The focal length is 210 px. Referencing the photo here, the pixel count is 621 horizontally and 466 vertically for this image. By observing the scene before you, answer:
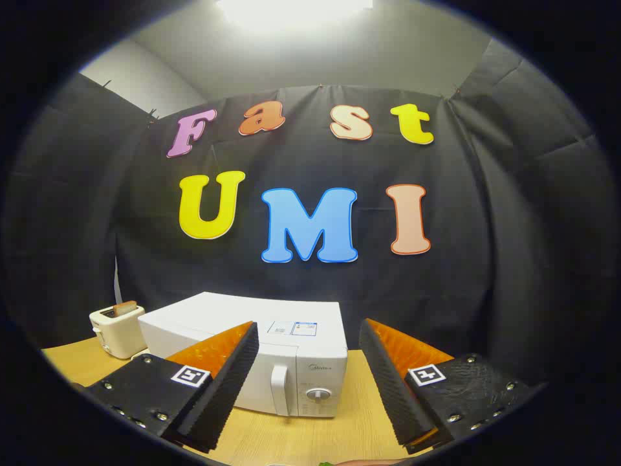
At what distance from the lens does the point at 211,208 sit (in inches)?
30.39

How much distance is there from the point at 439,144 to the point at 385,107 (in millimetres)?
316

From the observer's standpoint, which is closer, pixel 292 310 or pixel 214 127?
pixel 292 310

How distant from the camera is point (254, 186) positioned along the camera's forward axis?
2.505 feet

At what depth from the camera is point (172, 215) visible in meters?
0.783

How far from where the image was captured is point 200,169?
80.6cm

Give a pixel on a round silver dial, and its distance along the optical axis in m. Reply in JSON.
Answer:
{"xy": [318, 393], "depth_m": 0.233}

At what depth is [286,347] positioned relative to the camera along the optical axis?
0.895 feet

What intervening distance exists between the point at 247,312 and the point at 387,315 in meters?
0.484

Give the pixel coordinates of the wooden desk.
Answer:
(358,414)

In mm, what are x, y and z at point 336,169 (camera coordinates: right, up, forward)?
(95, 267, 737)

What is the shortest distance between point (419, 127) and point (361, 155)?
1.123 ft

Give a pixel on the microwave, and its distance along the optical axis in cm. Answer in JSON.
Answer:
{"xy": [280, 362], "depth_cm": 24.8}

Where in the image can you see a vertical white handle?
(279, 389)

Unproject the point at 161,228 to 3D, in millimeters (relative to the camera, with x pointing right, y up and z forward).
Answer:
(-666, 29, 779)

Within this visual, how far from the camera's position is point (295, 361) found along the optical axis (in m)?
0.244

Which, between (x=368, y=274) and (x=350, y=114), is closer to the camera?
(x=368, y=274)

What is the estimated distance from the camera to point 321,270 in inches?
27.47

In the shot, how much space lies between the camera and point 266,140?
2.579 feet

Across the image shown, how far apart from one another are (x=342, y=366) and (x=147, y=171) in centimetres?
121.9
